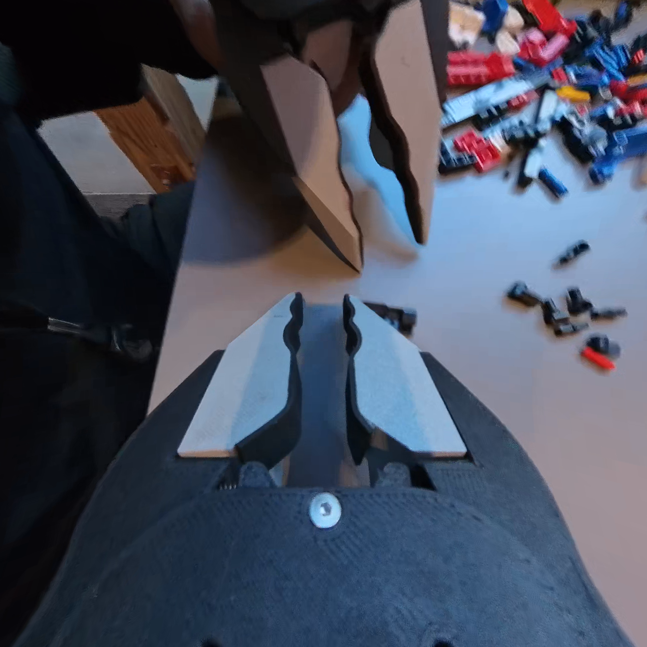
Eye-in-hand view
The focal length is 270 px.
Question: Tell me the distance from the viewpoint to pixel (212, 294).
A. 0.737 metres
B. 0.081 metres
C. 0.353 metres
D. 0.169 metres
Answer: D.

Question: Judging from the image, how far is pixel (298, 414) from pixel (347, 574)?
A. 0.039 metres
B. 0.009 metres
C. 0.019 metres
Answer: A.

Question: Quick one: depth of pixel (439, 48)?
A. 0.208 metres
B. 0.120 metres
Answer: B.

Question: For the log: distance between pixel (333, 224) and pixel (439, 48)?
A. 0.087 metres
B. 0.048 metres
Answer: A.

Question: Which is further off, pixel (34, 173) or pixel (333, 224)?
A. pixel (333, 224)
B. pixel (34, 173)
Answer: B.

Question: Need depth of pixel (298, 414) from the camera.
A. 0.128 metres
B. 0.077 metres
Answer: B.

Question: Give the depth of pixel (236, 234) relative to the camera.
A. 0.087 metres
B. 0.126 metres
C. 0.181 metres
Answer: C.

